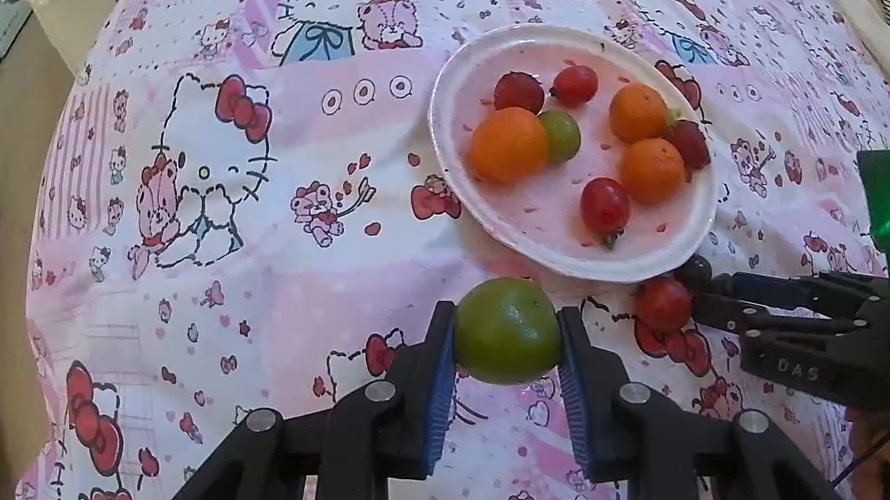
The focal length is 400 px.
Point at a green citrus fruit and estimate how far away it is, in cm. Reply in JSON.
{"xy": [508, 333], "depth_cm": 10.0}
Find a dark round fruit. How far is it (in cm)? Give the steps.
Position in the image: (519, 90)
Endpoints: (495, 89), (544, 95)
Size in pixels = sqrt((544 - 495)^2 + (95 - 89)^2) = 49 px
Actual size: about 3.2 cm
Distance = focal length * actual size / size in pixels = 400 * 3.2 / 49 = 26.1 cm
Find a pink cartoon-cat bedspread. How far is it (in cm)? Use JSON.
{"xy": [251, 224], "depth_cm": 18.2}
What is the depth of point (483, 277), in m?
0.20
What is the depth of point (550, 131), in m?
0.23
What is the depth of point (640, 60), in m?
0.29
